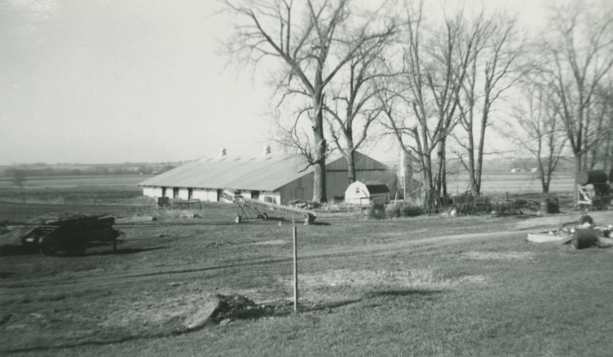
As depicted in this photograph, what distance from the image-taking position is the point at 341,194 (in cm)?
5075

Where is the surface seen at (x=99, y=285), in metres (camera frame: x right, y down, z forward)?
(-5.29, 2.74, 12.86)

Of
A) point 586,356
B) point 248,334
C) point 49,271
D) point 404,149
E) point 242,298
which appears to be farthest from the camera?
point 404,149

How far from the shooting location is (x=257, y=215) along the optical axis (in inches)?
1340

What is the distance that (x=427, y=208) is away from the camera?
108 feet

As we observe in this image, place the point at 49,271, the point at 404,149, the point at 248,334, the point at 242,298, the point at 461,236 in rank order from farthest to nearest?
the point at 404,149
the point at 461,236
the point at 49,271
the point at 242,298
the point at 248,334

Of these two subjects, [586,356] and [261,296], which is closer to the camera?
[586,356]

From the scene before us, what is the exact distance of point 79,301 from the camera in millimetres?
11211

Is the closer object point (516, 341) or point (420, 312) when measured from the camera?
point (516, 341)

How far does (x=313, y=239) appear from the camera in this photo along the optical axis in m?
21.7

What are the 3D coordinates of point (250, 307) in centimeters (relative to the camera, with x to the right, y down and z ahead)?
(-111, 256, 1004)

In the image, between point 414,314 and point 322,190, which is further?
point 322,190

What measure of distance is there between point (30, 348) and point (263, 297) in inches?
184

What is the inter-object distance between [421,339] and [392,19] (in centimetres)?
3164

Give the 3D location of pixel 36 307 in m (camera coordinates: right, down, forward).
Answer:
(-5.69, 2.73, 10.64)

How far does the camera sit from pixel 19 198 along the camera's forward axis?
217 feet

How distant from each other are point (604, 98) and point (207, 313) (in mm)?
34375

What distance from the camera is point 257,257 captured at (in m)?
17.3

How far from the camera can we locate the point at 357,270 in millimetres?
14258

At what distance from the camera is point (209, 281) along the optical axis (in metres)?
13.1

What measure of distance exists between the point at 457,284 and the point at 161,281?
7.50 meters

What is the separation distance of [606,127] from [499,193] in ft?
64.7

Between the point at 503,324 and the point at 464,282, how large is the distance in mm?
3912
